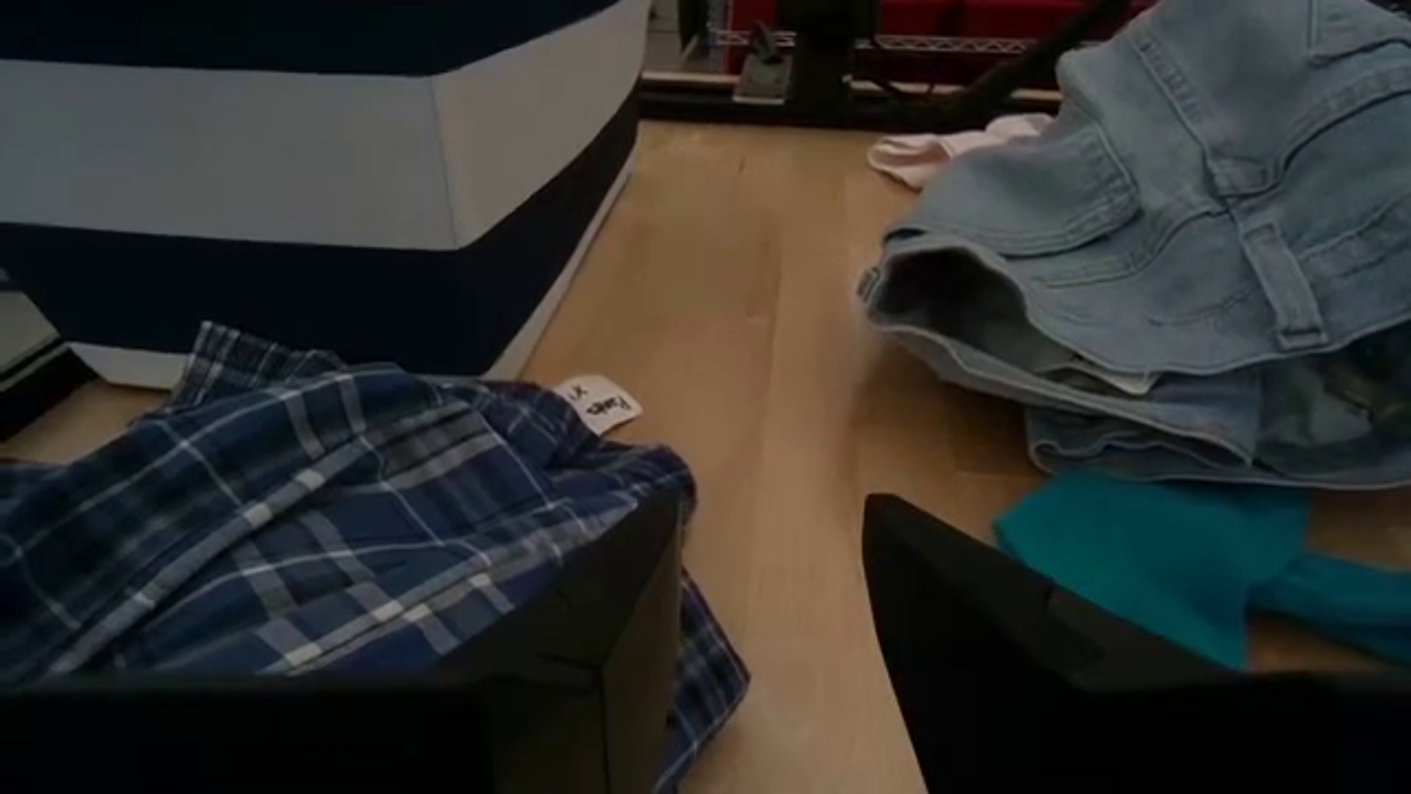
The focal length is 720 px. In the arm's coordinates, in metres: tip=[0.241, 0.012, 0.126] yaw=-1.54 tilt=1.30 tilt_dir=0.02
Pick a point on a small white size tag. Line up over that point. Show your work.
Small white size tag: pixel (605, 406)
Where the gripper would land: below the picture
Error right in the picture ~ -0.056 m
Error up in the picture ~ 0.194 m
Picture right, in the arm's axes = (cos(yaw), sin(yaw)) = (cos(-1.54), sin(-1.54)) = (0.031, -1.000)
Picture up, in the arm's axes = (-sin(yaw), cos(yaw)) = (1.000, 0.031)
Move = error right * picture right + error up * picture up = -0.056 * (0.031, -1.000) + 0.194 * (1.000, 0.031) = (0.192, 0.062) m
Target = tip + move = (0.241, 0.012) + (0.192, 0.062) = (0.433, 0.074) m
Length of the move = sqrt(0.192**2 + 0.062**2) = 0.202 m
Lined up already (within 0.02 m)? 0.202 >= 0.02, so no
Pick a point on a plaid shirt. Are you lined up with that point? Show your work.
Plaid shirt: pixel (325, 514)
Where the gripper would land: below the picture
Error right in the picture ~ -0.106 m
Error up in the picture ~ 0.050 m
Picture right, in the arm's axes = (cos(yaw), sin(yaw)) = (cos(-1.54), sin(-1.54)) = (0.031, -1.000)
Picture up, in the arm's axes = (-sin(yaw), cos(yaw)) = (1.000, 0.031)
Move = error right * picture right + error up * picture up = -0.106 * (0.031, -1.000) + 0.050 * (1.000, 0.031) = (0.047, 0.108) m
Target = tip + move = (0.241, 0.012) + (0.047, 0.108) = (0.288, 0.120) m
Length of the move = sqrt(0.047**2 + 0.108**2) = 0.118 m
Lined up (within 0.02 m)? 0.118 >= 0.02, so no
